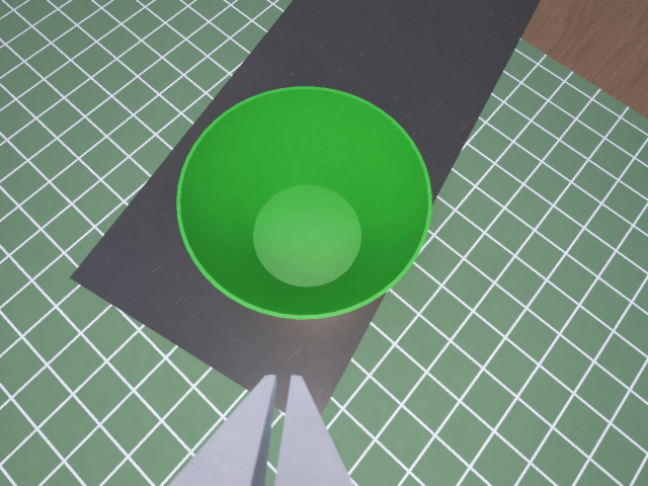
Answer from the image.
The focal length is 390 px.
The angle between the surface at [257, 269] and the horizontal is 61 degrees.
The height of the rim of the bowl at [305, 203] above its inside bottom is 10.2 cm.
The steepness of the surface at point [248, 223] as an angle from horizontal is 60 degrees.
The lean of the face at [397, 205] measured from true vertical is 23 degrees.
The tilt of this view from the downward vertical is 18 degrees.
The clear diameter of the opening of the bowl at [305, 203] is 19.9 cm.
